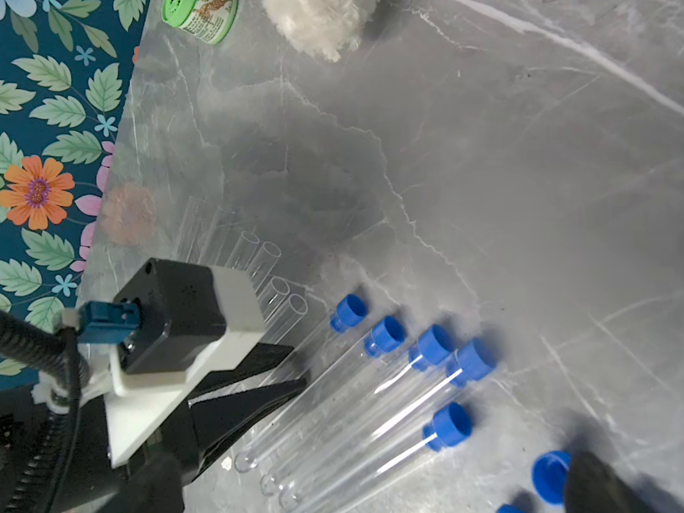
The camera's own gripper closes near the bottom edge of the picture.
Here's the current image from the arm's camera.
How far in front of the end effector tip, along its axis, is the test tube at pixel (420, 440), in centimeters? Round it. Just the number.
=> 8
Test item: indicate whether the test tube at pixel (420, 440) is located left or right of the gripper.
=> right
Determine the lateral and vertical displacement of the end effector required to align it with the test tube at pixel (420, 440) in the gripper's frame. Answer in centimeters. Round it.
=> 3 right, 9 down
